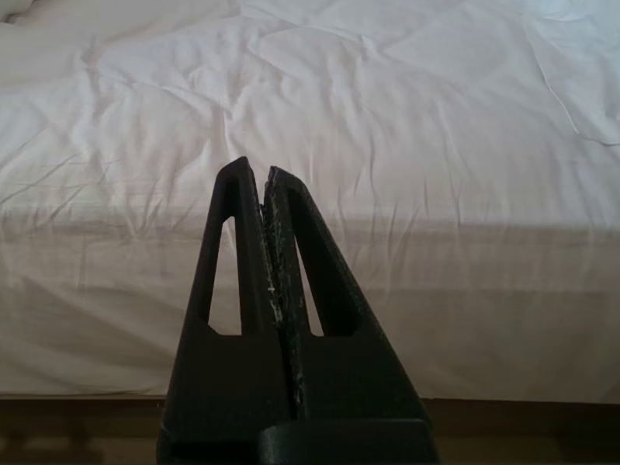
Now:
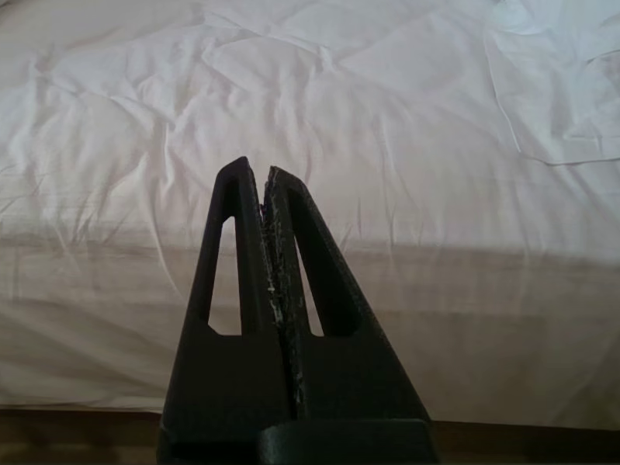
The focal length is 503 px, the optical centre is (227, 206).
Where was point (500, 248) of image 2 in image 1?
[564, 225]
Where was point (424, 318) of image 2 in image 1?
[487, 297]
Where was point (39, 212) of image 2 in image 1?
[108, 199]
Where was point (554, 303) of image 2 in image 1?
[615, 279]
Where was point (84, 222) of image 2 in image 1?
[154, 208]
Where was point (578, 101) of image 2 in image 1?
out of view
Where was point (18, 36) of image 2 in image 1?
[58, 30]
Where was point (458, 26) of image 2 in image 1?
[497, 14]
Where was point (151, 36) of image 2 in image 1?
[193, 27]
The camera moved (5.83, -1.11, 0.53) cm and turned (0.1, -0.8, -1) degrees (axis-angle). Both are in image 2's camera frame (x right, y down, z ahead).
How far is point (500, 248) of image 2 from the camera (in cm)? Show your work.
Match in image 1: (564, 225)
Lens distortion: small
With the camera's turn undone = (564, 225) rotated by (-0.1, 0.8, 1) degrees = (574, 232)
Shift in x = 574 − 500 = 74 px
Pixels from centre = 574 − 227 = 347 px
Depth = (focal length × move right − pixels from centre × move ahead) ÷ shift = (503 × 5.83 − 347 × 0.53) ÷ 74 = (2932.49 − 183.91) ÷ 74 = 2748.58 ÷ 74 = 37.1 cm
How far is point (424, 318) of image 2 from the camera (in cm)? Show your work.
Match in image 1: (487, 297)
Lens distortion: small
With the camera's turn undone = (487, 297) rotated by (-0.1, 0.8, 1) degrees = (494, 303)
Shift in x = 494 − 424 = 70 px
Pixels from centre = 494 − 227 = 267 px
Depth = (focal length × move right − pixels from centre × move ahead) ÷ shift = (503 × 5.83 − 267 × 0.53) ÷ 70 = (2932.49 − 141.51) ÷ 70 = 2790.98 ÷ 70 = 39.9 cm
